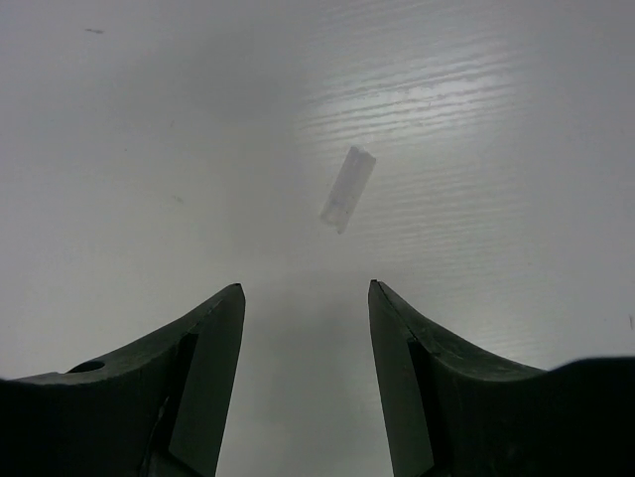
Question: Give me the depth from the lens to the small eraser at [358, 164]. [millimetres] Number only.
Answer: 219

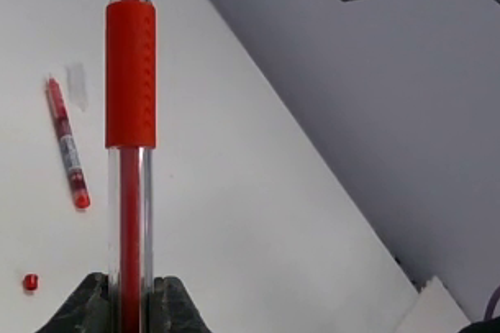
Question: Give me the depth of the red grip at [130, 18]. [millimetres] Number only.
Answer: 128

